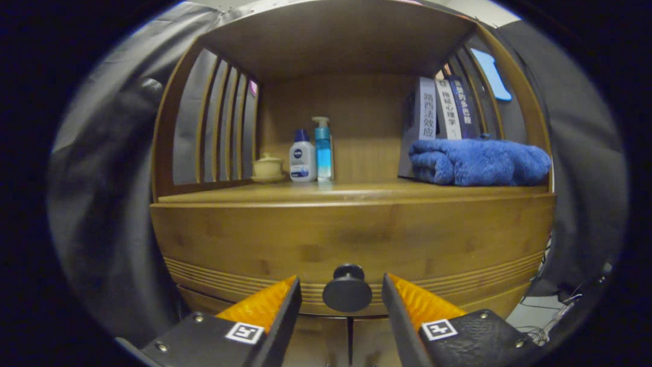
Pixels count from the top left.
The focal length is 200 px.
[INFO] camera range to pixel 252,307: 8.6 centimetres
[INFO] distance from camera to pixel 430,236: 15.0 centimetres
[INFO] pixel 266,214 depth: 17.2 centimetres
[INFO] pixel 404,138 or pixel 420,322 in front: pixel 420,322
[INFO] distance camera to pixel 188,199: 20.2 centimetres
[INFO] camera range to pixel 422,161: 23.3 centimetres
